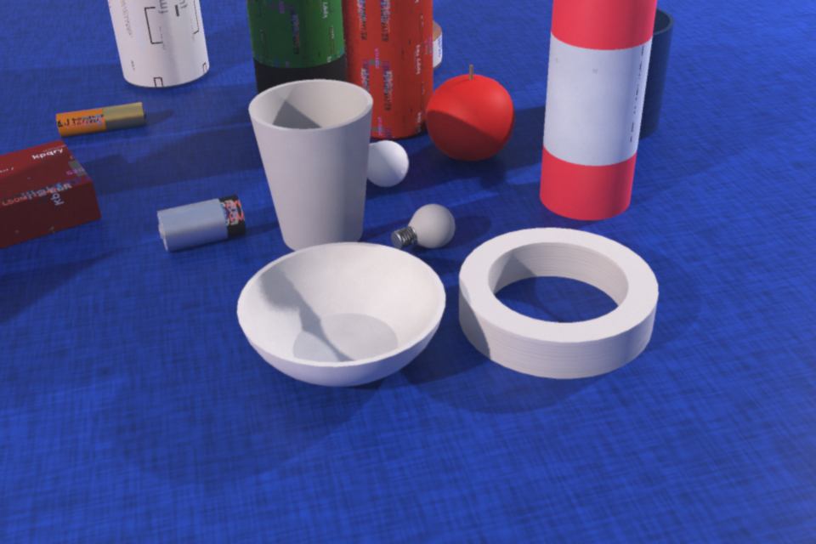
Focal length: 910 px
z offset the battery near (x=101, y=119) from the surface at (x=393, y=261) = 20.0 centimetres
spatial distance the bulb near (x=387, y=163) to the surface at (x=277, y=76) = 16.0 centimetres
estimated depth of the bulb near (x=387, y=163) = 60.9 centimetres
depth separation the surface at (x=308, y=489) to the surface at (x=277, y=76) = 30.8 centimetres
depth at the surface at (x=294, y=121) = 56.7 centimetres
